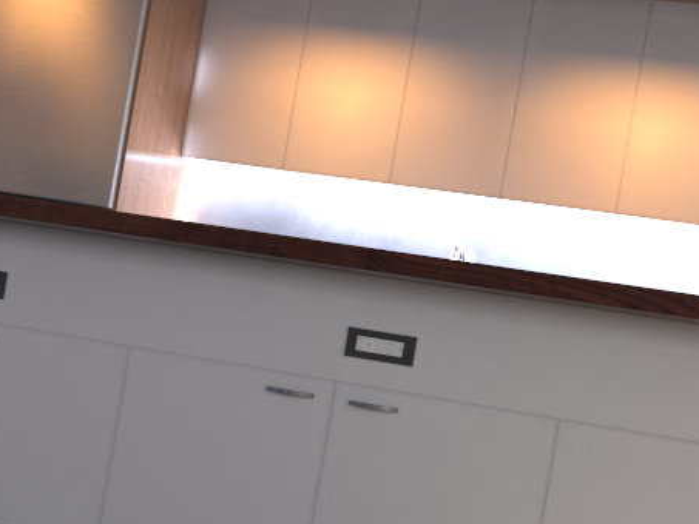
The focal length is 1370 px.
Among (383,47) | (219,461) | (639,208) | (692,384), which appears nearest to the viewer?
(692,384)

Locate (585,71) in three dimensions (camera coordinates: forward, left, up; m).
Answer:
(5.77, -0.98, 0.79)

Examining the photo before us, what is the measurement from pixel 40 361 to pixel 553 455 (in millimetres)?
1256

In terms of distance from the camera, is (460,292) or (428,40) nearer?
(460,292)

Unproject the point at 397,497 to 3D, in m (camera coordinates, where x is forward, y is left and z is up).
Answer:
(3.05, -0.11, -0.53)

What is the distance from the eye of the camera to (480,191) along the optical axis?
5.82m

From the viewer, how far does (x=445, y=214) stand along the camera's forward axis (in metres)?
6.09

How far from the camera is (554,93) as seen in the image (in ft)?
19.0

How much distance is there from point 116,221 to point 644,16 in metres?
3.24

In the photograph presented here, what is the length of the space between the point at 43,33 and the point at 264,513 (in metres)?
3.20

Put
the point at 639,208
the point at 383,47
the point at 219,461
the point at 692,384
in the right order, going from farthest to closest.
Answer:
the point at 383,47, the point at 639,208, the point at 219,461, the point at 692,384

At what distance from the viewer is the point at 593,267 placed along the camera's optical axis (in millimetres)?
5891

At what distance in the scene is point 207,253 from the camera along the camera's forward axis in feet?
10.6

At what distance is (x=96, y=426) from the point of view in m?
3.26

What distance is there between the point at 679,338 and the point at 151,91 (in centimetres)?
338

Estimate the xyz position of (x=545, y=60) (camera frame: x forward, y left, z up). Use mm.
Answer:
(5824, -821, 837)

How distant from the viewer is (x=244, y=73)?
616 cm

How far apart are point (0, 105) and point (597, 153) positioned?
2.47 metres

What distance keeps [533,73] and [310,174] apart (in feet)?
3.44

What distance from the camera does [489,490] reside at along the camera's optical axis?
3000mm

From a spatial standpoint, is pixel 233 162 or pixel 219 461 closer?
pixel 219 461

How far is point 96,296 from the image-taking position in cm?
330

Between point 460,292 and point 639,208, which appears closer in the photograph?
point 460,292
